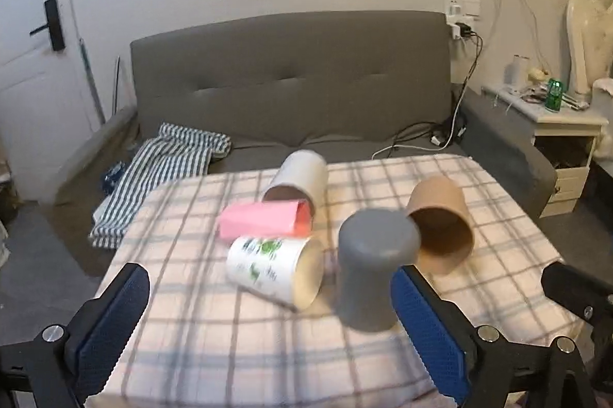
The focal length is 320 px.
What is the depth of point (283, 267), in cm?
27.4
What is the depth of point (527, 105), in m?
0.818
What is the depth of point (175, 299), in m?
0.326
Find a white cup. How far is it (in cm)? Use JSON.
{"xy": [282, 269], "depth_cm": 27.4}
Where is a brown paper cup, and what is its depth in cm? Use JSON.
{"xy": [440, 241], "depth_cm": 34.2}
